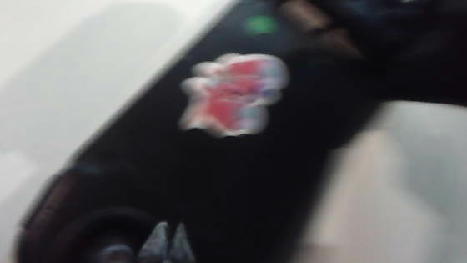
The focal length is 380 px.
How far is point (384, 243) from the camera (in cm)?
18.9
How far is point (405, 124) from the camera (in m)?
0.23
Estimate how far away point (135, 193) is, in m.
0.12
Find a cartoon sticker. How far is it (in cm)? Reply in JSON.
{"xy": [230, 90], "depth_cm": 15.7}
